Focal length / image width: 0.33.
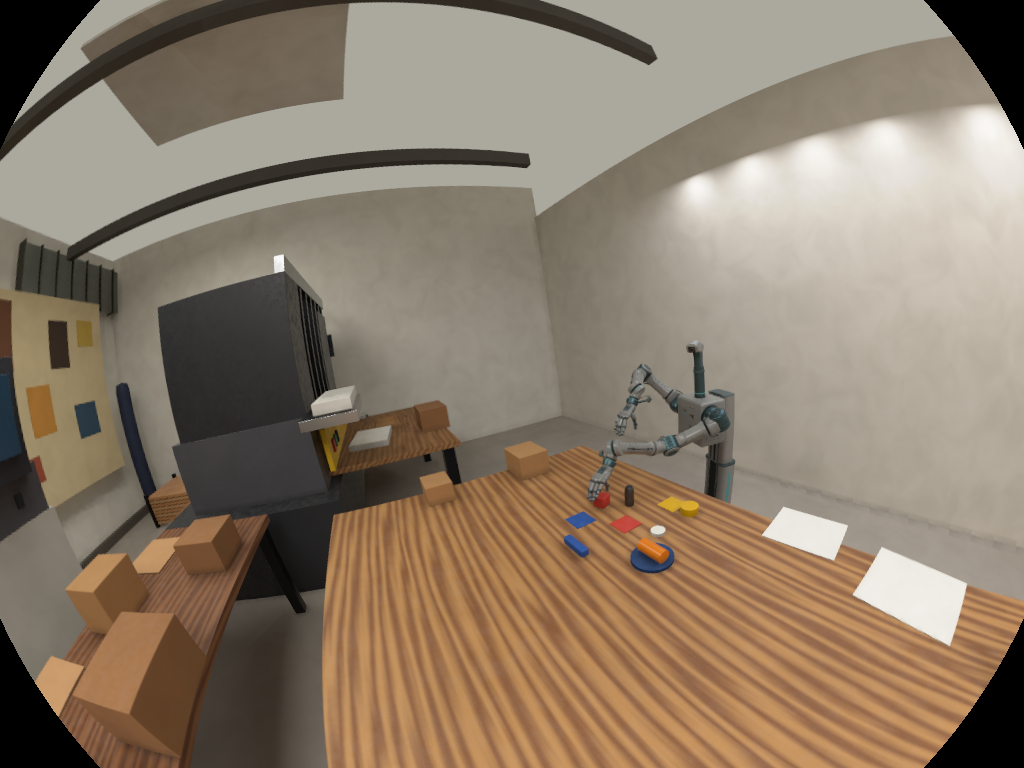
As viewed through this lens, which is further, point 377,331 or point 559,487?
point 377,331

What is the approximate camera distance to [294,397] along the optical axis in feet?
6.708

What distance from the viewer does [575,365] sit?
5.389m

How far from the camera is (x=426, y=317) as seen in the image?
4.955m

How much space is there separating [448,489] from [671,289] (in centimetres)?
307.6

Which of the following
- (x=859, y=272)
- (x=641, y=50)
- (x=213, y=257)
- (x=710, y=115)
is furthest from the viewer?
(x=213, y=257)

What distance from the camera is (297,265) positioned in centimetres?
406.2

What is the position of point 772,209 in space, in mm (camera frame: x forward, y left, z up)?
(2007, -2207, 1478)

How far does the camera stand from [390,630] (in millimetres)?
825

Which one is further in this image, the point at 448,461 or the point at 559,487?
the point at 448,461

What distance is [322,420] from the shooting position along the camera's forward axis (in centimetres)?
188.2

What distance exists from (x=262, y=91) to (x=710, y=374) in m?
5.035

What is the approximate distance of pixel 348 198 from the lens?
423.6 centimetres

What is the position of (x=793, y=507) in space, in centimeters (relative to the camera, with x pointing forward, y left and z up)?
(200.7, -234.3, -102.8)

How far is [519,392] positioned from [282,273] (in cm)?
426.2

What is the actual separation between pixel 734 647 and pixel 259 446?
9.127ft

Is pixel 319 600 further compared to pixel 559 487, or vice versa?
pixel 319 600

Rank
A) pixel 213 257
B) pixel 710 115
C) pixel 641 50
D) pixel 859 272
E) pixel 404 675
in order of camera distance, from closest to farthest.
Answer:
pixel 404 675 → pixel 859 272 → pixel 641 50 → pixel 710 115 → pixel 213 257

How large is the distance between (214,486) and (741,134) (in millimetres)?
5267

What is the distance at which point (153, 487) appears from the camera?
286.5 centimetres

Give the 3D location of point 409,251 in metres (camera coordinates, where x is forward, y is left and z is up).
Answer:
(4.736, 1.559, 2.015)

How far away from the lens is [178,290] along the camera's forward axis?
10.594ft

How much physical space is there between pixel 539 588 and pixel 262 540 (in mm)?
1822
